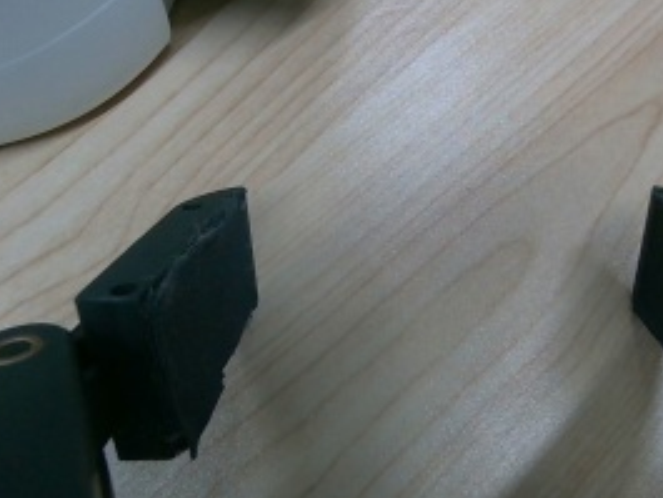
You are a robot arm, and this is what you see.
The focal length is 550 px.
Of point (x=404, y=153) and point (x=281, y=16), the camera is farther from point (x=281, y=16).
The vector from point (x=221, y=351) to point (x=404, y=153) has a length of 0.059 m.
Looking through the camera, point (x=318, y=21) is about 0.136 m away.
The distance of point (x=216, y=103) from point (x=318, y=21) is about 0.034 m.
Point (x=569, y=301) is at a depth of 0.100 m.
